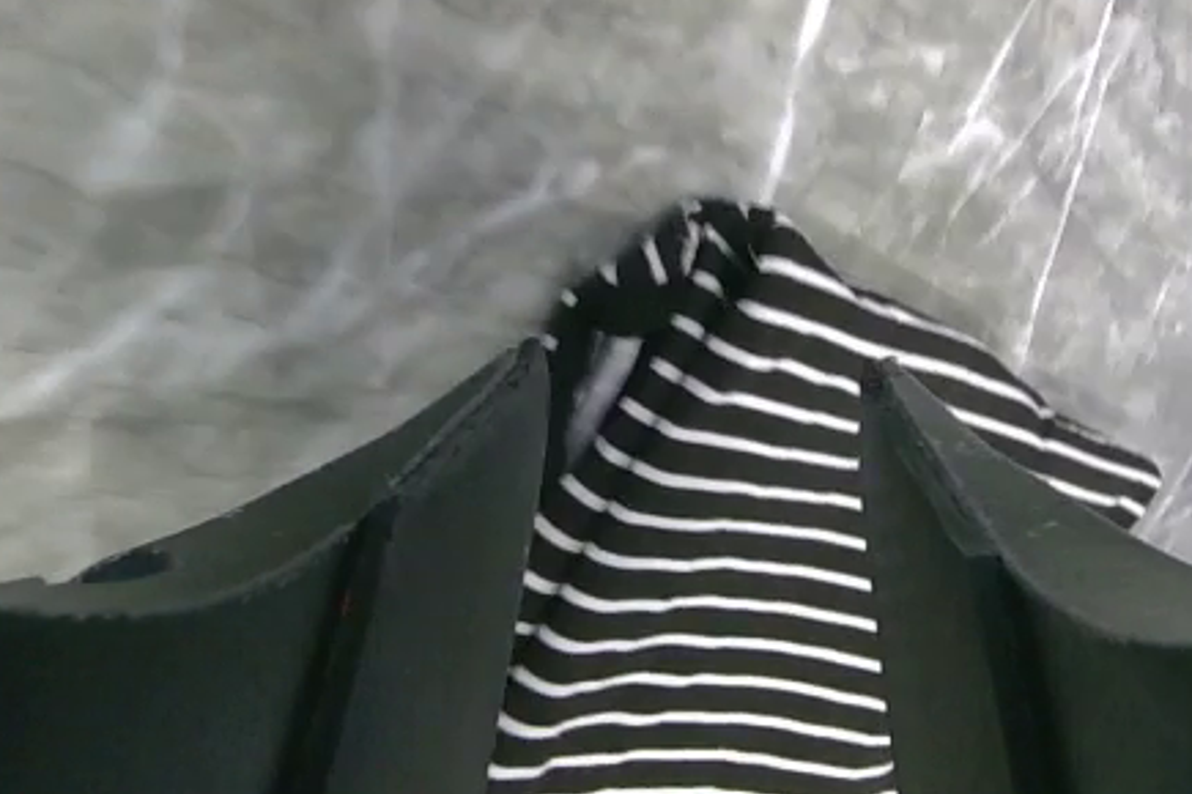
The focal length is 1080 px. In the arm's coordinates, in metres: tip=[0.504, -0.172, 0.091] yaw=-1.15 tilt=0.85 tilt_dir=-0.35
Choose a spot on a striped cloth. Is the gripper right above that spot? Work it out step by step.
Striped cloth: at (689, 748)
Where the gripper would land: (482, 250)
Offset right in the image ≈ 0.039 m
Offset up in the image ≈ -0.133 m
Image right, in the arm's axes = (cos(yaw), sin(yaw)) = (cos(-1.15), sin(-1.15)) = (0.408, -0.913)
Image up, in the arm's axes = (-sin(yaw), cos(yaw)) = (0.913, 0.408)
Move = offset right × image right + offset up × image up = 0.039 × (0.408, -0.913) + (-0.133) × (0.913, 0.408) = (-0.106, -0.090) m
Goal = tip + move = (0.504, -0.172) + (-0.106, -0.090) = (0.398, -0.262) m
Distance to move = √((-0.106)² + (-0.090)²) = 0.139 m
Lined up (within 0.02 m)? 0.139 ≥ 0.02, so no
